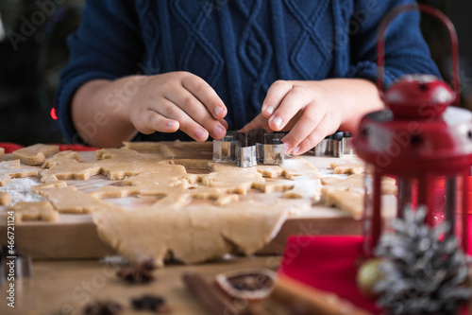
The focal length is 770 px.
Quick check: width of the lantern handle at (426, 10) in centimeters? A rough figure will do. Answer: 6 cm.
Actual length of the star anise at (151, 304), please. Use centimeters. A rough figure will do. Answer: 3 cm.
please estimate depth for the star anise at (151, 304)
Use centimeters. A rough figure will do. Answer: 56 cm.
